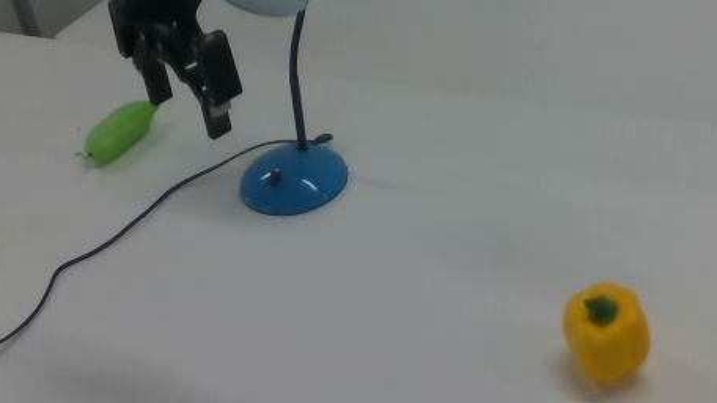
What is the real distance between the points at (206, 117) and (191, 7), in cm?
9.6
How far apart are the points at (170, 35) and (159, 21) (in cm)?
2.3
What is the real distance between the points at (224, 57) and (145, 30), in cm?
8.5
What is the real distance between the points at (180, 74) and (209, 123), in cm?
5.0
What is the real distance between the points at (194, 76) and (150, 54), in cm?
7.2
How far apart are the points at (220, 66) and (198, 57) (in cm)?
2.0
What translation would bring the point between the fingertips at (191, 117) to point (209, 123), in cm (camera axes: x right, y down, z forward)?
2.5, 0.6, -4.7
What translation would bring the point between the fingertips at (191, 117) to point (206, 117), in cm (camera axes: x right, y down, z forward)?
2.3, 0.0, -5.1
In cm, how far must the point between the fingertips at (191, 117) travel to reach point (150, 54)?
6.7
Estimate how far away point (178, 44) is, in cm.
78.6
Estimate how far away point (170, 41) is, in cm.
79.3
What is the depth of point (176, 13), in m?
0.770
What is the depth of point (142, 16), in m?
0.765
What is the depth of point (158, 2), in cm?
75.8
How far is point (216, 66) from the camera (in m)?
0.773
